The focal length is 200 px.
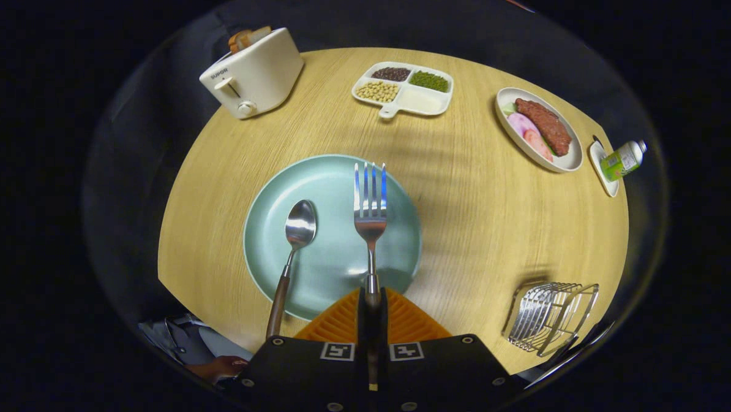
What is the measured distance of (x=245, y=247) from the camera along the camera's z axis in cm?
20.9

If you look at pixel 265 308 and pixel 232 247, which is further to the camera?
pixel 232 247

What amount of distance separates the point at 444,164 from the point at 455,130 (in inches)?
2.94

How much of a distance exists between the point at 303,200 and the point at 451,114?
264mm

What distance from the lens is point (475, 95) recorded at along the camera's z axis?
0.277m

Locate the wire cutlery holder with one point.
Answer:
[551, 317]

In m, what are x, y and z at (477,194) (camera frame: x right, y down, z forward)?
(0.141, -0.017, 0.225)

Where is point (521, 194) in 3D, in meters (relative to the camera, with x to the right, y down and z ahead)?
(0.215, -0.019, 0.215)

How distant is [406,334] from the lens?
7.9 centimetres

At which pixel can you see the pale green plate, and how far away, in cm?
(332, 238), 22.8 cm

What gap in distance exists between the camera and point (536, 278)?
17.8cm

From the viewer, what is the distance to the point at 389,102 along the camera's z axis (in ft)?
0.882

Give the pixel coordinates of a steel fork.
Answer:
(370, 216)

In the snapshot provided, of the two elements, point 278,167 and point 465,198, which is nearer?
point 465,198

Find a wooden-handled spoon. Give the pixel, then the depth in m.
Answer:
[301,224], 0.229 m

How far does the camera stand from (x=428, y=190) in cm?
23.6

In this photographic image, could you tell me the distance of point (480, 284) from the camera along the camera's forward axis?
0.193 meters

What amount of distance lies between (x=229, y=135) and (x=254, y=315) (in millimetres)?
383

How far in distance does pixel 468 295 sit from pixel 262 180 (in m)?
0.332

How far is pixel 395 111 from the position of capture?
253mm

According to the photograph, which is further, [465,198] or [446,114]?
[446,114]
